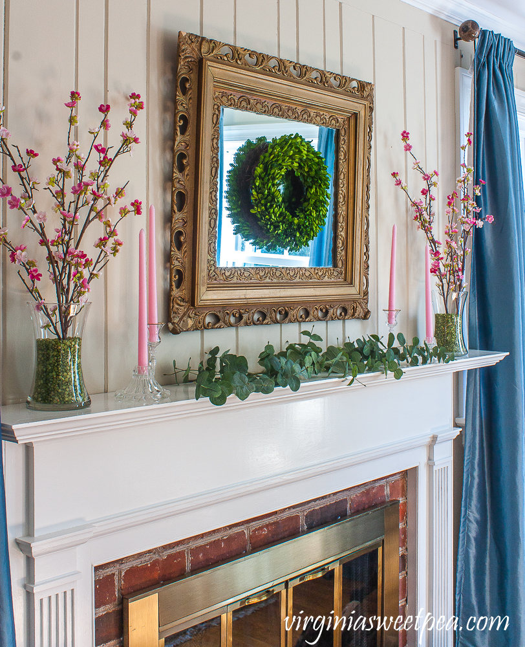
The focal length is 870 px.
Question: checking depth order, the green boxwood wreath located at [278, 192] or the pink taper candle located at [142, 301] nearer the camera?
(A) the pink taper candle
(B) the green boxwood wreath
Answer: A

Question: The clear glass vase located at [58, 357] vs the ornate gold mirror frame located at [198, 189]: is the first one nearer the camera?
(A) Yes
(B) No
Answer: A

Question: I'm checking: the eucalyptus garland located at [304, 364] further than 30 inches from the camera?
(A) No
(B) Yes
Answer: B

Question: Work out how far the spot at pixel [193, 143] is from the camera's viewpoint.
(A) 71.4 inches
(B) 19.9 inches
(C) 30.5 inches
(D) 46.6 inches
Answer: A

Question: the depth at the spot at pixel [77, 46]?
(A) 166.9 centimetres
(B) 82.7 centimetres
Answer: A

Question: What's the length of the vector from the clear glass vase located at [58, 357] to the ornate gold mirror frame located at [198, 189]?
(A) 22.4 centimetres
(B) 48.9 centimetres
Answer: B

